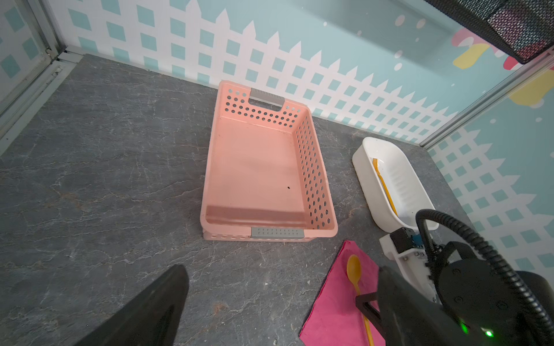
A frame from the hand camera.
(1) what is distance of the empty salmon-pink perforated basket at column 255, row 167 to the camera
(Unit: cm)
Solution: approx. 41.3 cm
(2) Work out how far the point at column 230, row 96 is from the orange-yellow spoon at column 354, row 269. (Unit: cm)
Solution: approx. 41.3 cm
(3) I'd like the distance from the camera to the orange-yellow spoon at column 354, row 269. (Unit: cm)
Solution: approx. 37.0 cm
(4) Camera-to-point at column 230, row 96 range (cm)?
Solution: approx. 41.9 cm
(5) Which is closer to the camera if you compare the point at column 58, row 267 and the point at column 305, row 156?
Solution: the point at column 58, row 267
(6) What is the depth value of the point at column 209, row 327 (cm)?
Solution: approx. 25.4 cm
